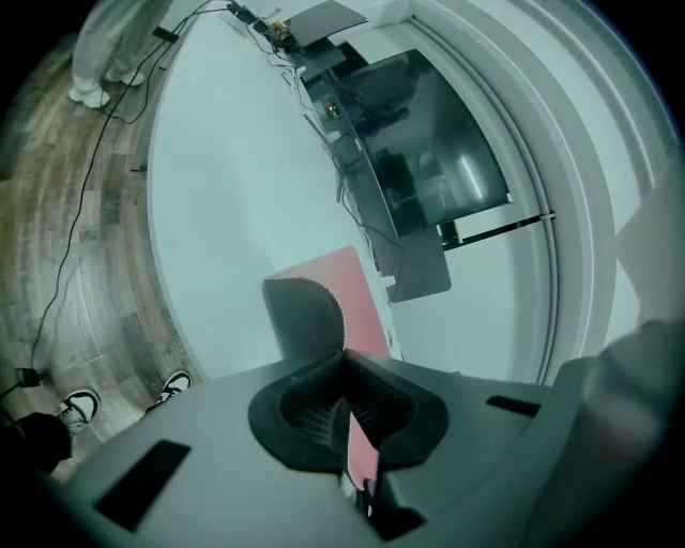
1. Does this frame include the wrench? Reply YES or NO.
NO.
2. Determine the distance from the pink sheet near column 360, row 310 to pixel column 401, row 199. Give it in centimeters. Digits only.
32.6
